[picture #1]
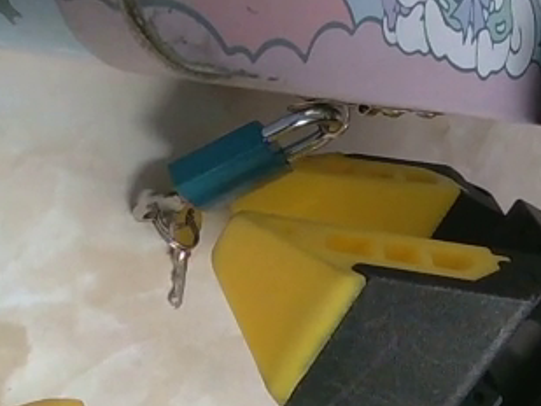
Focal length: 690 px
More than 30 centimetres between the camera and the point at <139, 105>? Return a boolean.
false

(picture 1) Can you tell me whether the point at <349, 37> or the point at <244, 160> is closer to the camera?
the point at <349, 37>

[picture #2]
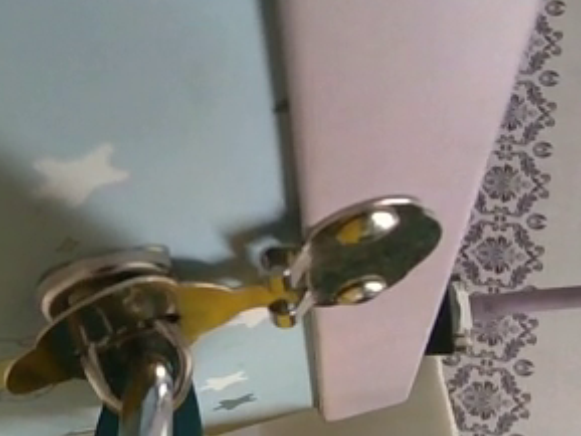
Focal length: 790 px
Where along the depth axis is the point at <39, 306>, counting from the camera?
approximately 7.2 centimetres

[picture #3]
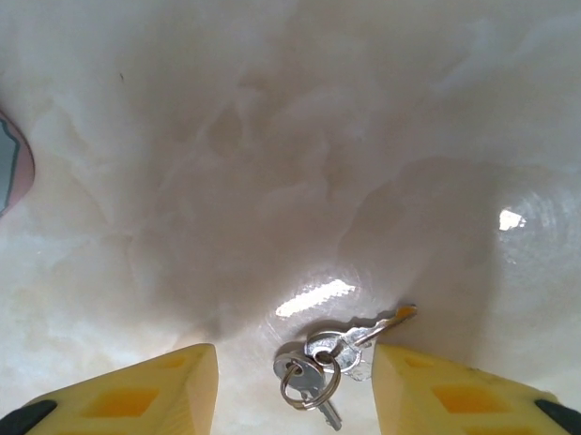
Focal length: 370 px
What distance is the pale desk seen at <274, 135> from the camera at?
approximately 7.2 centimetres

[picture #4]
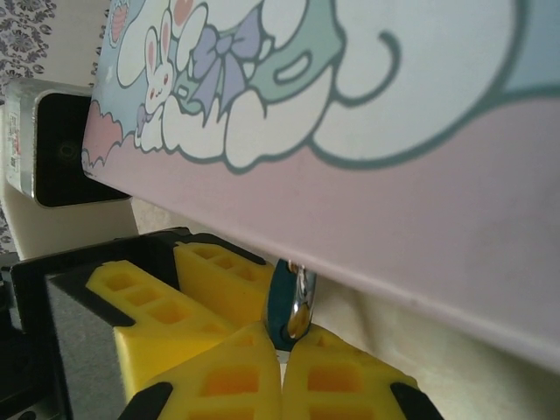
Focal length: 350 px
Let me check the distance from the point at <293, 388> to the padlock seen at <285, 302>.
approximately 2.6 centimetres

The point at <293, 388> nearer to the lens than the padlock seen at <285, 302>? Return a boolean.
true

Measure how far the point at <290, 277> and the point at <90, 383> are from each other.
approximately 6.8 centimetres

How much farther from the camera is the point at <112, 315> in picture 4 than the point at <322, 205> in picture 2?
2.5 centimetres

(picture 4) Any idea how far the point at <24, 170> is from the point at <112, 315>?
approximately 6.9 centimetres

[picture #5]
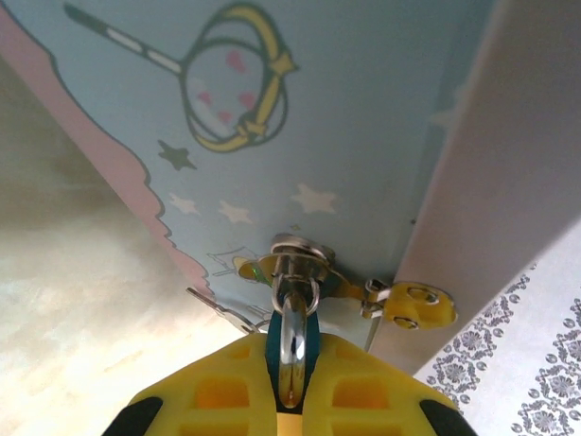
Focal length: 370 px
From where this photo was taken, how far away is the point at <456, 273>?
approximately 6.1 centimetres

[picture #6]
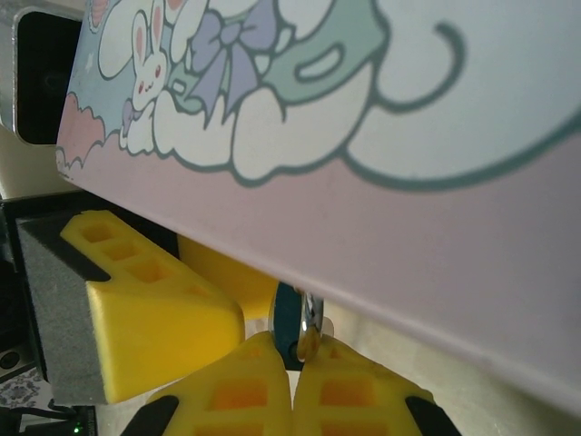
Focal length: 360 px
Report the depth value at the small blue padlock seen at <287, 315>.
approximately 8.6 centimetres

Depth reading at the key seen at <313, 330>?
approximately 8.4 centimetres

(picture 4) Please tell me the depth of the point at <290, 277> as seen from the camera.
approximately 8.6 centimetres

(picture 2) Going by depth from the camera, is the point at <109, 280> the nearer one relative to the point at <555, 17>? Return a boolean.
true

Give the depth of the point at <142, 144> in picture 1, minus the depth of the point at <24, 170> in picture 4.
5.9 centimetres

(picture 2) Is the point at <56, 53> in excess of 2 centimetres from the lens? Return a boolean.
true

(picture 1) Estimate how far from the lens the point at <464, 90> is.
approximately 14.4 centimetres

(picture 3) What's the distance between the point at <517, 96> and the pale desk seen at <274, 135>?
approximately 4.3 centimetres

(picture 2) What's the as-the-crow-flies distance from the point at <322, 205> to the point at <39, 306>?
approximately 2.8 centimetres

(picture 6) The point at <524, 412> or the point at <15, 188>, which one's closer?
the point at <524, 412>

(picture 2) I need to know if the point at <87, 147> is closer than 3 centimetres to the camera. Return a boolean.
false

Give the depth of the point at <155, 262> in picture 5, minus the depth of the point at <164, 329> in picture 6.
5.4 centimetres

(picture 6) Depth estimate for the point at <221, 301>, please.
approximately 9.3 centimetres

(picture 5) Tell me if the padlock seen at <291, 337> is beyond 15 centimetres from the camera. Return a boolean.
false

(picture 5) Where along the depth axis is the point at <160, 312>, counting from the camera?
approximately 16.0 centimetres

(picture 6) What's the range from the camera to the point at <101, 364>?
approximately 8.8 centimetres

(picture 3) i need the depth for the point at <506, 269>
approximately 7.4 centimetres

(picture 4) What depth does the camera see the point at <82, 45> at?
approximately 54.8 centimetres

